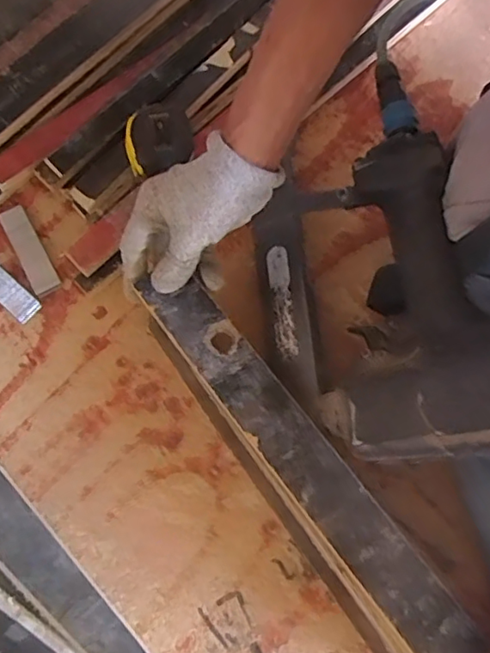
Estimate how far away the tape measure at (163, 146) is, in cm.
52.3
